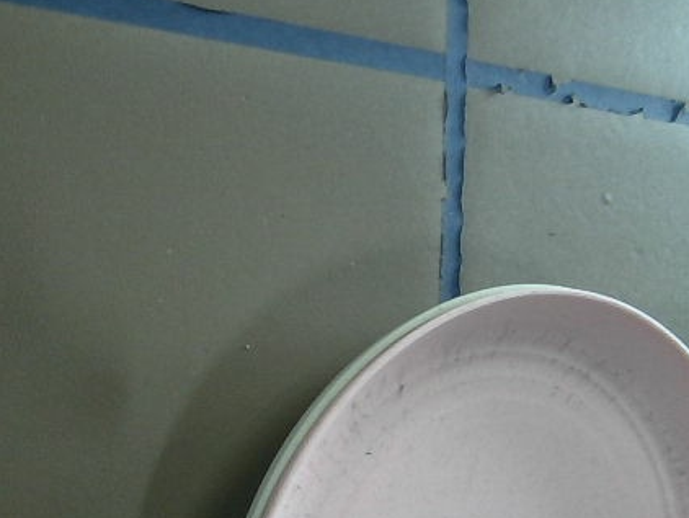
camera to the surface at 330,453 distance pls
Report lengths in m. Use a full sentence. Relative to the camera, the surface at 330,453 sits at a depth of 0.232 m.
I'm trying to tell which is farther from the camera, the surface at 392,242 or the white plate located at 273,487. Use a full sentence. Between the surface at 392,242 and the white plate located at 273,487, the one lying at greater depth is the surface at 392,242.
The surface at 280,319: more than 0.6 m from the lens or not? Nope.
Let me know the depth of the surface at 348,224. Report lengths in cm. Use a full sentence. The depth of the surface at 348,224 is 26.3 cm.
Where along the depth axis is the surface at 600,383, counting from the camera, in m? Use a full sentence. The camera is separated from the surface at 600,383 by 0.290 m.
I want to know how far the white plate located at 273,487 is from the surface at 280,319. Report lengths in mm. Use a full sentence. The estimated distance from the surface at 280,319 to the white plate located at 273,487 is 57 mm.
